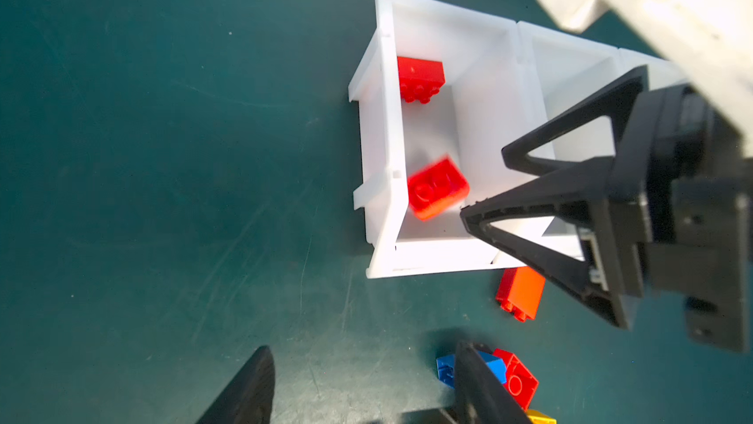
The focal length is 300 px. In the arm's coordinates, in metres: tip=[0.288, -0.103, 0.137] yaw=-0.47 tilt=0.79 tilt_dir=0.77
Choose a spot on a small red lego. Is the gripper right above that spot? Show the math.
Small red lego: pixel (523, 283)
Where the gripper would land: (304, 305)
Gap right in the picture ≈ 0.186 m
Gap up in the picture ≈ 0.011 m
Picture right, in the arm's axes = (cos(yaw), sin(yaw)) = (cos(-0.47), sin(-0.47)) = (0.892, -0.453)
Picture up, in the arm's axes = (-sin(yaw), cos(yaw)) = (0.453, 0.892)
Move = gap right · picture right + gap up · picture up = 0.186 · (0.892, -0.453) + 0.011 · (0.453, 0.892) = (0.171, -0.074) m
Target = tip + move = (0.288, -0.103) + (0.171, -0.074) = (0.459, -0.177) m
Length of the move = √(0.171² + (-0.074)²) = 0.186 m
Lined up (within 0.02 m)? 0.186 ≥ 0.02, so no
